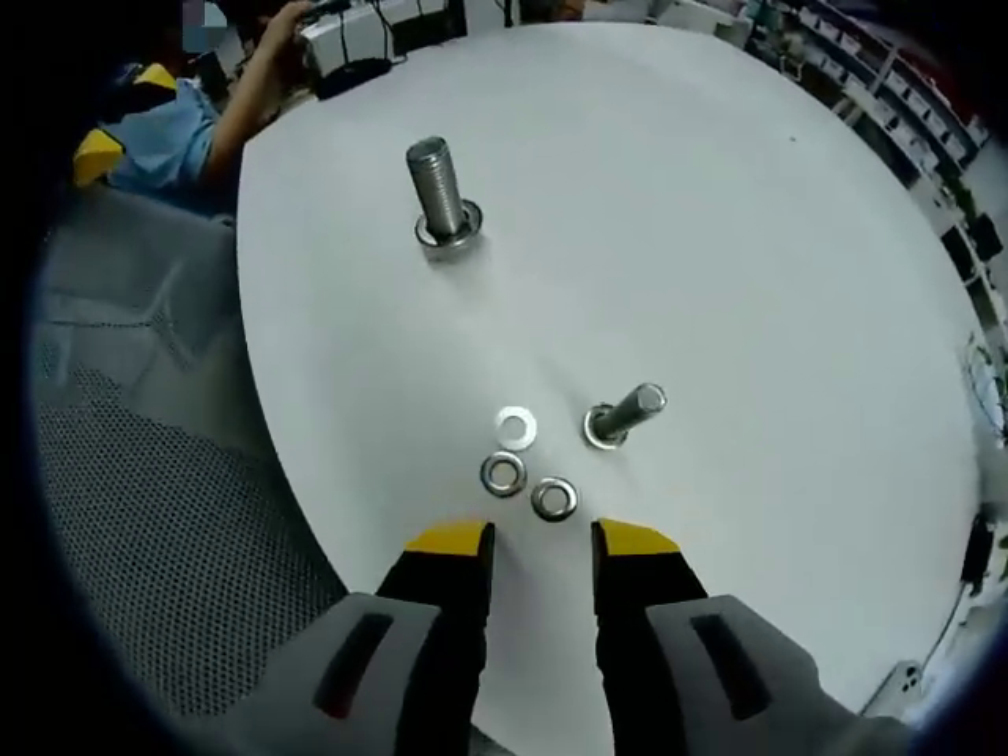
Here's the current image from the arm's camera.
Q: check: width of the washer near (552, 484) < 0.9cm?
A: No.
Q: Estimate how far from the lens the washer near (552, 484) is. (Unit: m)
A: 0.137m.
